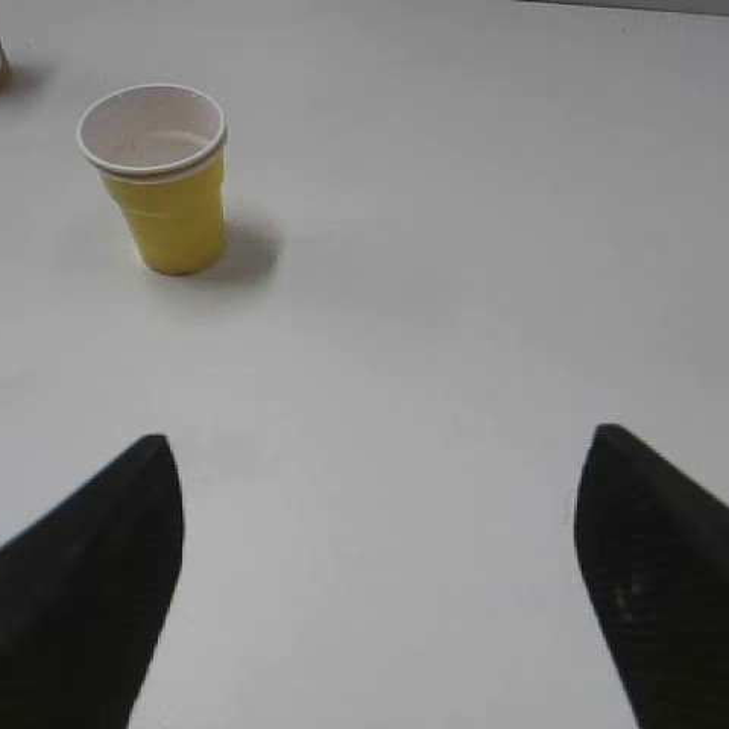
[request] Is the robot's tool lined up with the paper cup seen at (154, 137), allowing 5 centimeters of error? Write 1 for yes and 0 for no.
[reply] 0
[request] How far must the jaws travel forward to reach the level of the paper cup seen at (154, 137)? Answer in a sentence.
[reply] The gripper's remaining advance to be level with the paper cup seen at (154, 137) is 0.317 meters.
